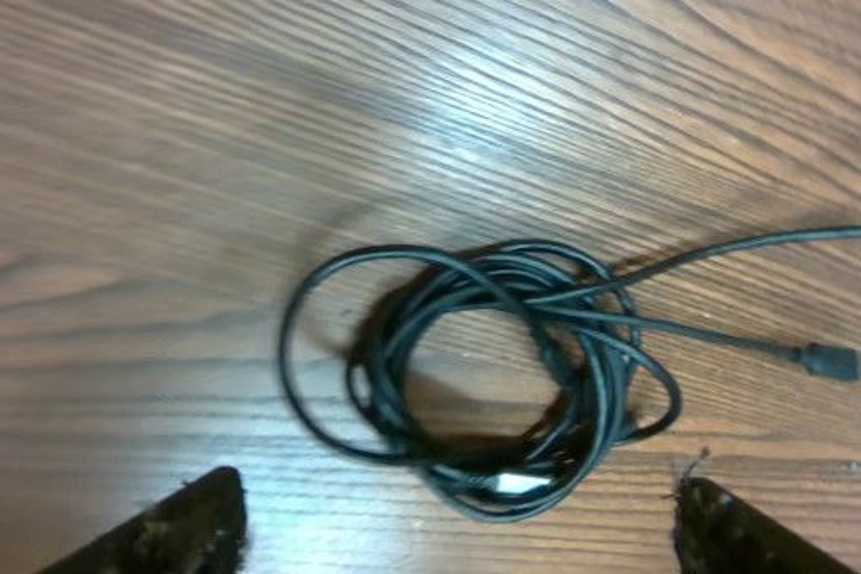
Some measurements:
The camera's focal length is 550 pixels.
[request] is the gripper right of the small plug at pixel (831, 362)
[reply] No.
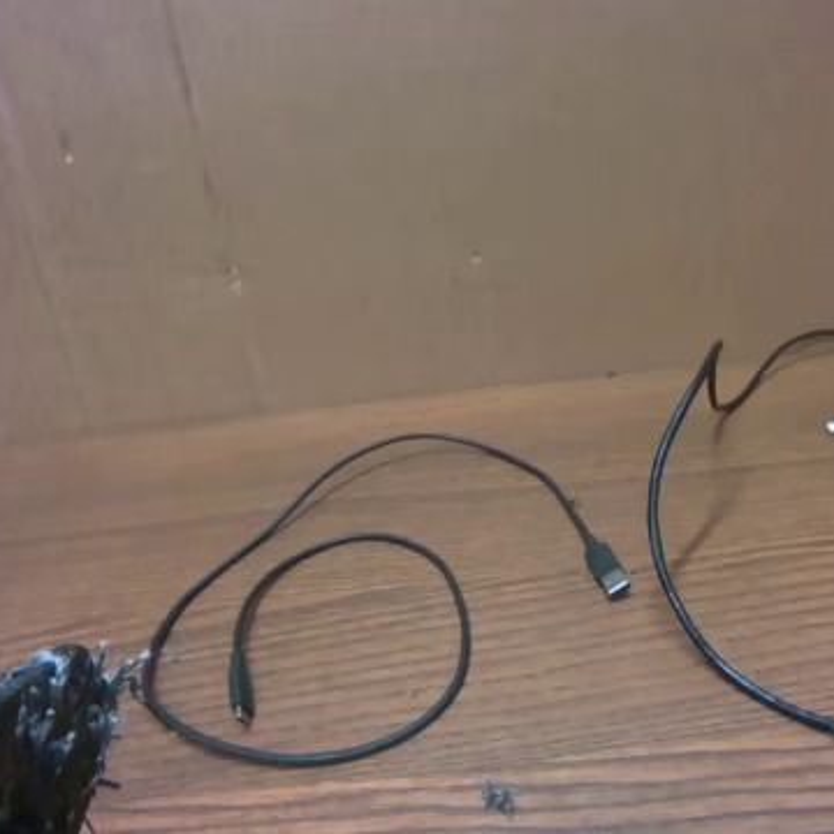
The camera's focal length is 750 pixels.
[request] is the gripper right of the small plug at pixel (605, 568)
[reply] No.
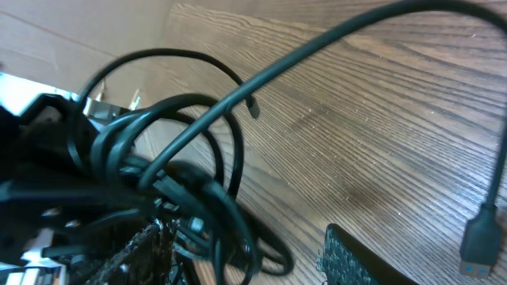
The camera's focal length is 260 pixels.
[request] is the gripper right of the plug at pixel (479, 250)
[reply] No.
